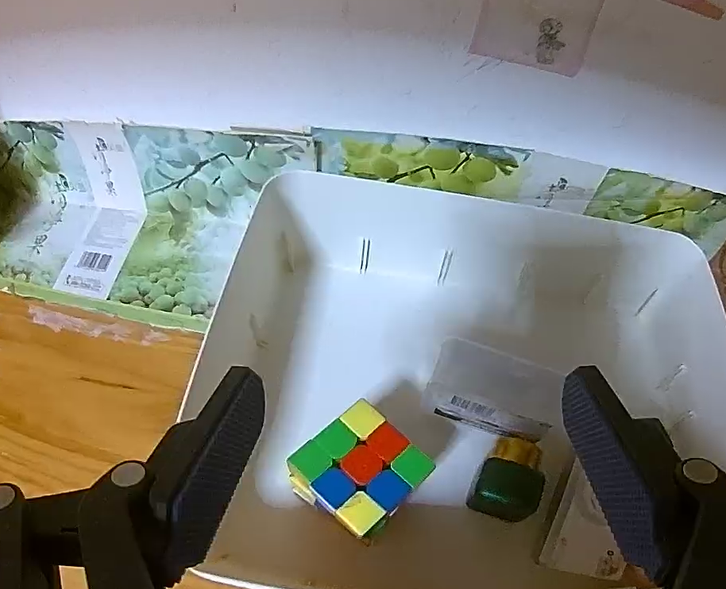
1. The surface at column 637, row 505 and the surface at column 239, row 294: which of them is farther from the lens?
the surface at column 239, row 294
2. Compute the norm of the vector from the surface at column 239, row 294 to the surface at column 102, row 371.
13.2 cm
3. Does the surface at column 586, row 108 lie beyond 50 cm of the camera? Write 1 for yes and 0 for no.
0
